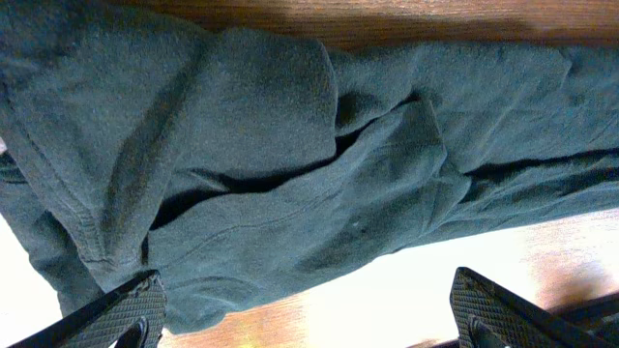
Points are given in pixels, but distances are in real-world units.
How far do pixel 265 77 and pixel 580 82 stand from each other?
0.203 meters

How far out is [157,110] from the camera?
12.9 cm

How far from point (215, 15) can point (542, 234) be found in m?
0.352

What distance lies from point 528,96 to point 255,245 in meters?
0.187

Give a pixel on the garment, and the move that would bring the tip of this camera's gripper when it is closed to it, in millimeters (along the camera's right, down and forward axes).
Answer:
[289, 145], offset (-9, -48, 55)

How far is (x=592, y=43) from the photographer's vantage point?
0.204 m

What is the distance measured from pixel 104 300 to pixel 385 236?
17.1 centimetres

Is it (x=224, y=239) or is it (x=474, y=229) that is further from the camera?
(x=474, y=229)

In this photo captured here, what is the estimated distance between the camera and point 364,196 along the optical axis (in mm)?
192

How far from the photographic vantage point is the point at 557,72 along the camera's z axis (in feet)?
0.608

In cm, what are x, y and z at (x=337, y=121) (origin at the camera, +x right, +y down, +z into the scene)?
(1.3, -2.7, 15.6)

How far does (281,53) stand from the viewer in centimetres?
13.4

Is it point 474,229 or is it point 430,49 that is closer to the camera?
point 430,49

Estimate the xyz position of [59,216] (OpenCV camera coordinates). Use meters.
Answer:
(-0.113, 0.019, 0.140)

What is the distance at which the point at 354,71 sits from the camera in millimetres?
148

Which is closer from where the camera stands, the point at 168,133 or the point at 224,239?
the point at 168,133

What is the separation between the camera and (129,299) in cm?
7.7

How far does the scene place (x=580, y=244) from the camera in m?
0.349
